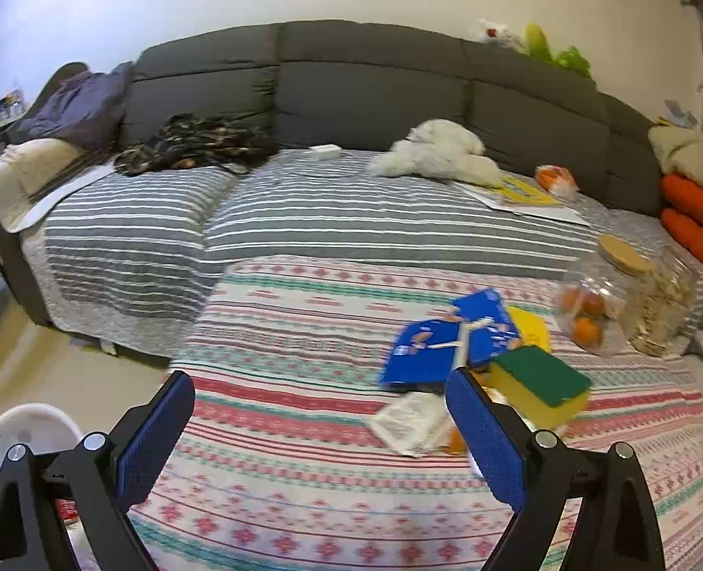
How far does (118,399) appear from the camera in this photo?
53.0cm

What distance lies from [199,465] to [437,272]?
355 millimetres

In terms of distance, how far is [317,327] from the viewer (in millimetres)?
335

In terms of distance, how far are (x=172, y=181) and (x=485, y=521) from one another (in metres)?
0.689

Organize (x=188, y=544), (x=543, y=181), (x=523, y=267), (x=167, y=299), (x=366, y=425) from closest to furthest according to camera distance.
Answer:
1. (x=188, y=544)
2. (x=366, y=425)
3. (x=523, y=267)
4. (x=167, y=299)
5. (x=543, y=181)

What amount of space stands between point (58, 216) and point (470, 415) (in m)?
0.746

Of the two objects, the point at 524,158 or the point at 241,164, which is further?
the point at 524,158

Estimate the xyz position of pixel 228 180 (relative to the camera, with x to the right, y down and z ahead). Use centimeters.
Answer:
(-25.6, -22.4, 61.6)

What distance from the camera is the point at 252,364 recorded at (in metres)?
0.286

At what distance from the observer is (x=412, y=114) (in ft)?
2.583

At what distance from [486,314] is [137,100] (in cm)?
112.6

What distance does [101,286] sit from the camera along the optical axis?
0.489m

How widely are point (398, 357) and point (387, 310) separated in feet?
0.277

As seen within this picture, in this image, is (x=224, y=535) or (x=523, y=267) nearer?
(x=224, y=535)

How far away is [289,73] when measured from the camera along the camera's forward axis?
0.777 m

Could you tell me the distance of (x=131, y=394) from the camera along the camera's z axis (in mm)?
547

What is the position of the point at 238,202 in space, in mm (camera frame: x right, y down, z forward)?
(-187, -139, 498)

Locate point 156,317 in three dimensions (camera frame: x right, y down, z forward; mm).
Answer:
(-358, 60, 515)

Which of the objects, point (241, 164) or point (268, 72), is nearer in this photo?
point (241, 164)

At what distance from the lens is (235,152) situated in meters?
0.670

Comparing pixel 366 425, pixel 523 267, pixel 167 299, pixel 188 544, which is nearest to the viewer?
pixel 188 544

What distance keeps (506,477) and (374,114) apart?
0.888 metres

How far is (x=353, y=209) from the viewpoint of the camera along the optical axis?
46.9cm
